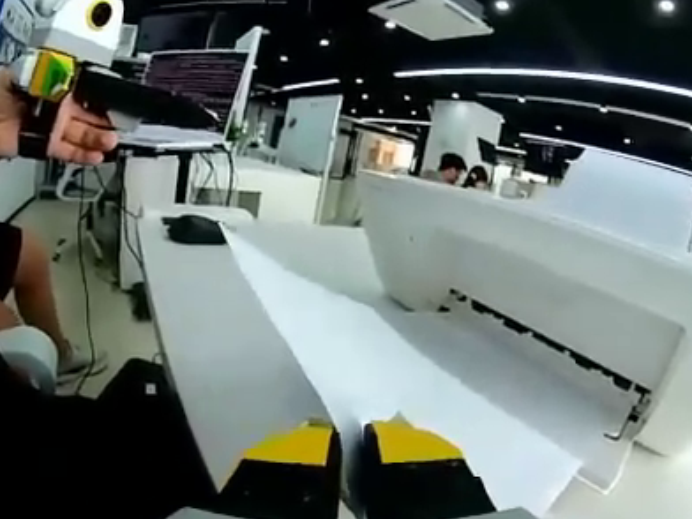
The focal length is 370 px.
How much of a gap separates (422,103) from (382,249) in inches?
203.86

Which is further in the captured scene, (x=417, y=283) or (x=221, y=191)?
(x=221, y=191)

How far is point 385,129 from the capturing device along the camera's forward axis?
516.4cm

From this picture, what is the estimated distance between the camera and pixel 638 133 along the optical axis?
155.32 inches

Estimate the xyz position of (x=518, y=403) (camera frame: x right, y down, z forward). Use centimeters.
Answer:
(12.7, 10.7, 24.0)

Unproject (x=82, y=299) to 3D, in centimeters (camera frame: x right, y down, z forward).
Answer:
(-142.2, 21.8, 163.6)

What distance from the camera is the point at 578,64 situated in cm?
338.0

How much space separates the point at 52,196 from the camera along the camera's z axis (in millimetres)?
3670

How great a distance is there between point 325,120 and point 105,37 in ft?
8.81

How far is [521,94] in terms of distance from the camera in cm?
440.2

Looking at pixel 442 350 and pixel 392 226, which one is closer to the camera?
pixel 442 350

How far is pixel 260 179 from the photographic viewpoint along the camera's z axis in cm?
212.8

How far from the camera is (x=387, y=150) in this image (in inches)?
194.28

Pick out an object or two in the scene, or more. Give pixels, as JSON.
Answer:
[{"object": "white printer", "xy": [562, 288]}]

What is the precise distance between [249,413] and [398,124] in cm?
551.0

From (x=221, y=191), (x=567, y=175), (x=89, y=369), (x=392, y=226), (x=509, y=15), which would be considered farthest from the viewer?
(x=509, y=15)

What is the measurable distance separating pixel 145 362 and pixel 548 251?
137.3cm

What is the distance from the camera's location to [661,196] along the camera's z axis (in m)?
0.39
